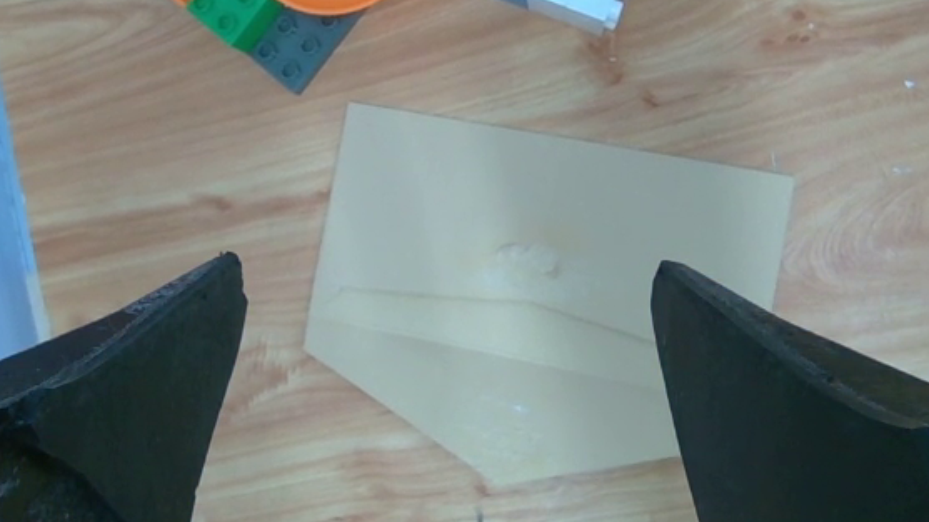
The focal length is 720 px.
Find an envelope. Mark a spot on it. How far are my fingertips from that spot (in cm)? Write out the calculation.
Where the fingertips would meet: at (446, 276), depth: about 14.9 cm
Envelope: at (501, 230), depth: about 35.5 cm
Ahead = object depth - fingertip depth = 35.5 - 14.9 = 20.6 cm
Right of the fingertips: about 2.5 cm
Down from the fingertips: about 0.2 cm
Distance = sqrt(ahead^2 + right^2 + down^2) = sqrt(20.6^2 + 2.5^2 + 0.2^2) = 20.8 cm
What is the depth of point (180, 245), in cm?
38.2
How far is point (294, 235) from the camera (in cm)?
37.2
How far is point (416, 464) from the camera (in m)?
0.362
